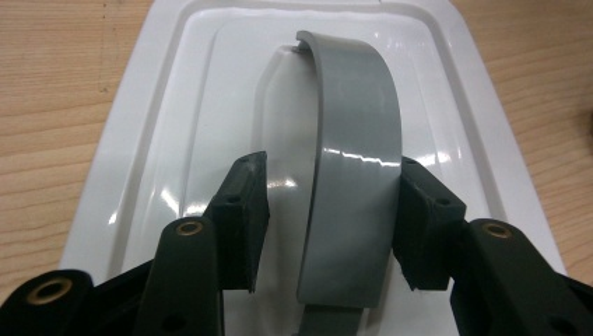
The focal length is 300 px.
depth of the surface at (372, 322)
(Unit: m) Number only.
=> 0.103
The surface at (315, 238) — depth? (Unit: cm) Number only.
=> 8.0
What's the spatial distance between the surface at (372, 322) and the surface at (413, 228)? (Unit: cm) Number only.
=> 4.5
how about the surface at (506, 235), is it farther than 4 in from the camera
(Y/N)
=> N
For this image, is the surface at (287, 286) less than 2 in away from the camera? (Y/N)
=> N
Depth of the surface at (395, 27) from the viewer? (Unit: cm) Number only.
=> 17.3
